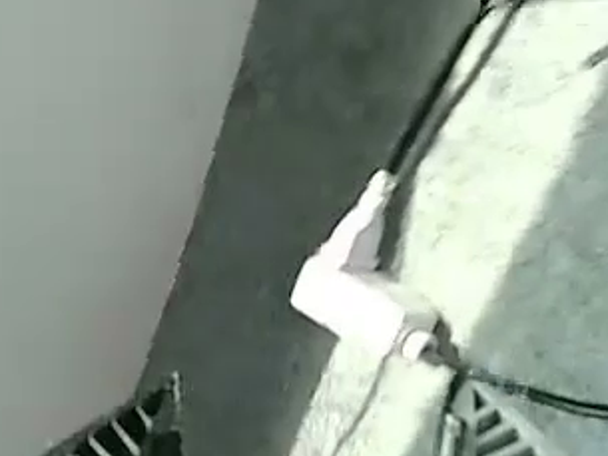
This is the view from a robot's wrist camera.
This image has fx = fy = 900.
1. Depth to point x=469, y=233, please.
12.8 inches
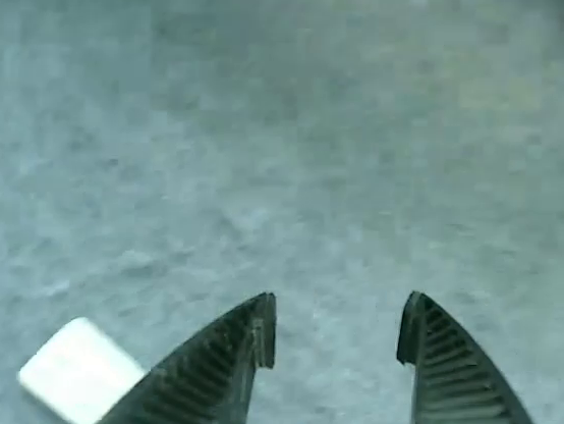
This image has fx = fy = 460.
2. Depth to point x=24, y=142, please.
8.6 inches
